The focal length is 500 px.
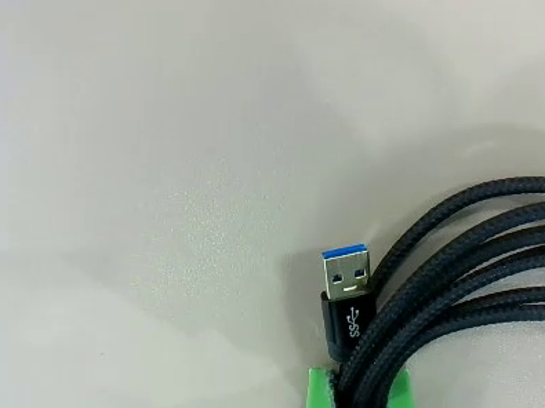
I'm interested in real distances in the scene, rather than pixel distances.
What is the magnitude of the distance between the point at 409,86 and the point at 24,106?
0.12 meters

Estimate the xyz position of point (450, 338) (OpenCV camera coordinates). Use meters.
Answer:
(0.053, 0.040, 0.138)

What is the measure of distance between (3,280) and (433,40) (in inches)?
6.37

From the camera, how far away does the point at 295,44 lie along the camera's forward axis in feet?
0.41

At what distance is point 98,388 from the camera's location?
0.17 metres

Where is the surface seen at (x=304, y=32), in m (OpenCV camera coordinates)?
(0.007, -0.045, 0.125)

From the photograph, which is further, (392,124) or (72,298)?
(72,298)

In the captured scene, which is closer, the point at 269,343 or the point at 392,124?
the point at 392,124

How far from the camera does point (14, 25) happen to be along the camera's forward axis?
0.14 meters

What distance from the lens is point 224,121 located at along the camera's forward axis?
13.5 centimetres

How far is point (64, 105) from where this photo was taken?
0.14 meters

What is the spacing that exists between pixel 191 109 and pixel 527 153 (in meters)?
0.09

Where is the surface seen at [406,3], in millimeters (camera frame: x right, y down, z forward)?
(32, -52, 117)

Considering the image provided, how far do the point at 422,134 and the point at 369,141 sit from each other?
0.01 m

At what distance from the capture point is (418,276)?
0.12 m

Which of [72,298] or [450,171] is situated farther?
[72,298]

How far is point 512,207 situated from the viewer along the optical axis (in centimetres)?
12.6

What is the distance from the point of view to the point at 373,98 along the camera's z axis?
125 millimetres

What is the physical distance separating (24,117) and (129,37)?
0.04 meters

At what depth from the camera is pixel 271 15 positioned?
0.12m

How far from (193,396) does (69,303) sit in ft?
0.17
